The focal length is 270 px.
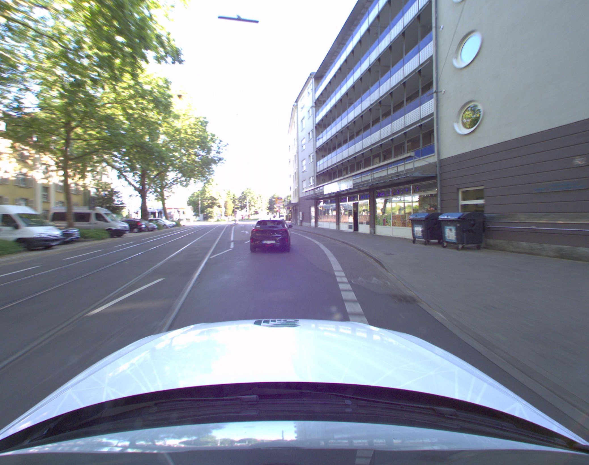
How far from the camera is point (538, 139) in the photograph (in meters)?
9.17

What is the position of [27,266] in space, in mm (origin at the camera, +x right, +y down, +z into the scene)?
(-9171, 1163, 8780)

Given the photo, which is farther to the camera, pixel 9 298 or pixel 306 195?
pixel 306 195

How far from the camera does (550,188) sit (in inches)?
351

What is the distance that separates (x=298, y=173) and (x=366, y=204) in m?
20.7

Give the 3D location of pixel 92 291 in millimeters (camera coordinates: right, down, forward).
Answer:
(-4337, 1231, 5614)

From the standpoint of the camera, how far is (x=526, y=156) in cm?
955

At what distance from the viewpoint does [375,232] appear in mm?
19385

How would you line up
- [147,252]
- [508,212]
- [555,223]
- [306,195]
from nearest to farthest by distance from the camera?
[555,223]
[508,212]
[147,252]
[306,195]

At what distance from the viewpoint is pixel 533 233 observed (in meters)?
9.57

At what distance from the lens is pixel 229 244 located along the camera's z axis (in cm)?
1501

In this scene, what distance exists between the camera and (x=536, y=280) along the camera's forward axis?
6.43m

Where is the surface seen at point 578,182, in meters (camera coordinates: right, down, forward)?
(7.91, -1.42, 8.32)

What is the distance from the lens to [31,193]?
29574 millimetres

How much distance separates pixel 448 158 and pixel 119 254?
15.2m

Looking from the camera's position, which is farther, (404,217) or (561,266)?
(404,217)

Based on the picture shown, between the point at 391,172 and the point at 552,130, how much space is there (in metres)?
8.47

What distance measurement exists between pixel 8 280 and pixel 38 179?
34.1 metres

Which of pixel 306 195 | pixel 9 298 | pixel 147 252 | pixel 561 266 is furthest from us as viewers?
pixel 306 195

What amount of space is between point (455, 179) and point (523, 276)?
6708 millimetres

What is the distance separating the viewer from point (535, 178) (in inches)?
367

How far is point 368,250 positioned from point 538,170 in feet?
19.1

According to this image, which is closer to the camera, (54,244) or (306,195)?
(54,244)
